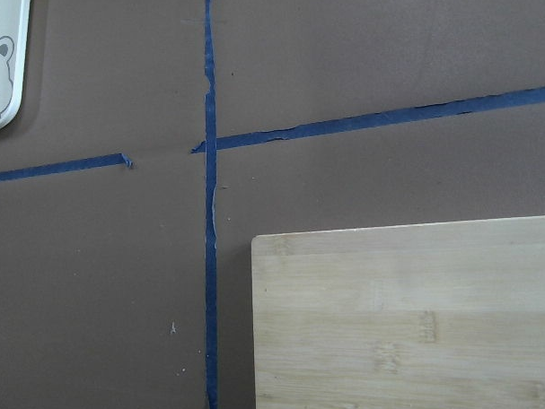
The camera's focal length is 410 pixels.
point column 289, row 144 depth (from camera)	32 centimeters
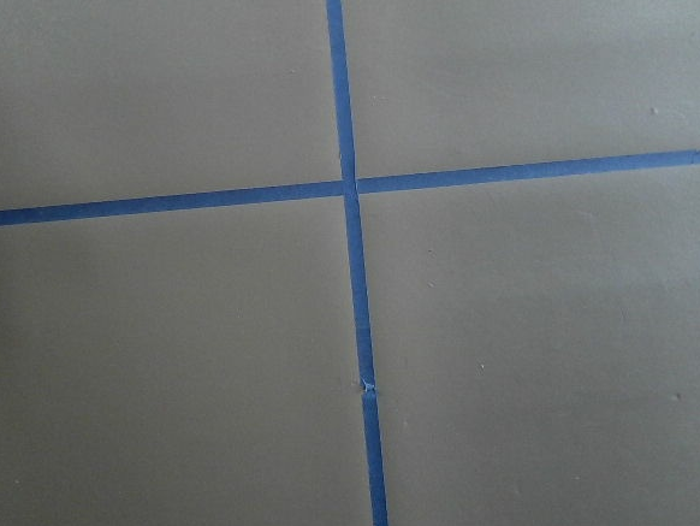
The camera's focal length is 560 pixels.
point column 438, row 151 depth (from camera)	37 centimeters
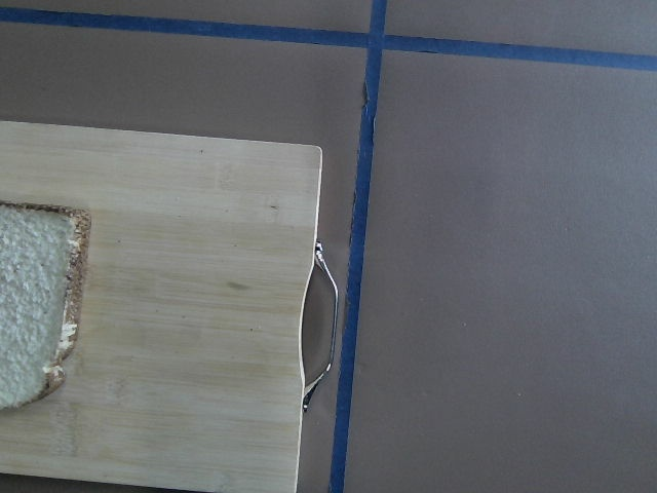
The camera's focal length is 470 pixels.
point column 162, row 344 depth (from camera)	33 centimeters
